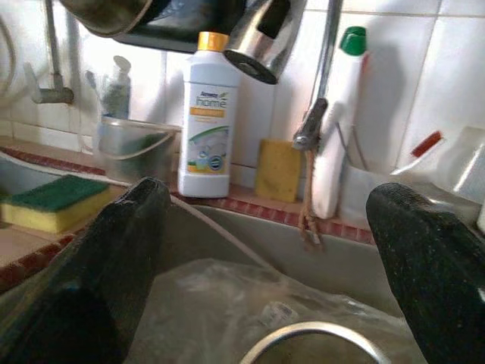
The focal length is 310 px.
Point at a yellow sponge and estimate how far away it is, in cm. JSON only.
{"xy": [280, 161], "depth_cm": 44.7}
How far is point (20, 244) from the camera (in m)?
0.291
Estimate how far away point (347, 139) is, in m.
0.381
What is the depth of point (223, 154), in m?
0.425
